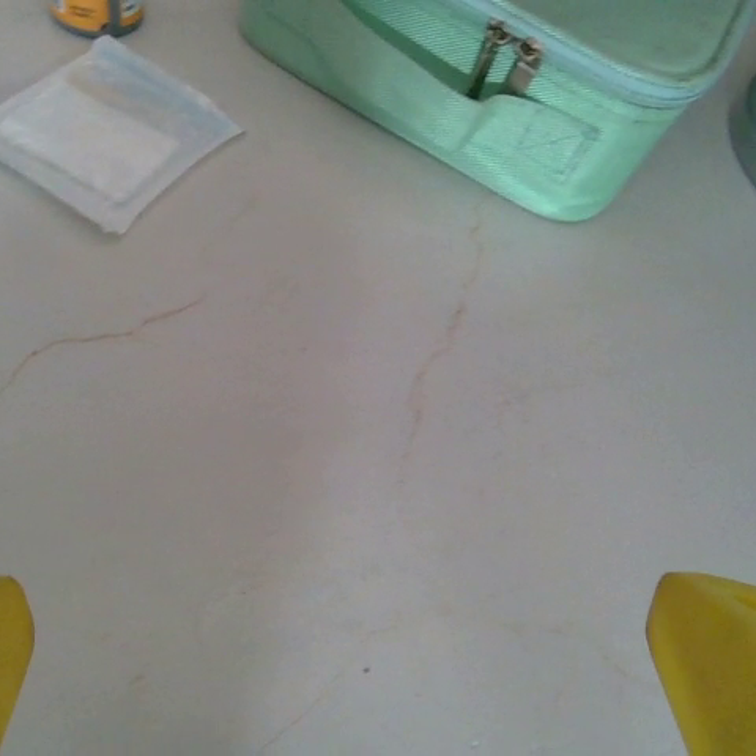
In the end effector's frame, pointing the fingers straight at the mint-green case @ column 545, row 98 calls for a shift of 9.9 cm right and 6.5 cm up.
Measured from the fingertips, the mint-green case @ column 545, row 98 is 27.6 cm away.
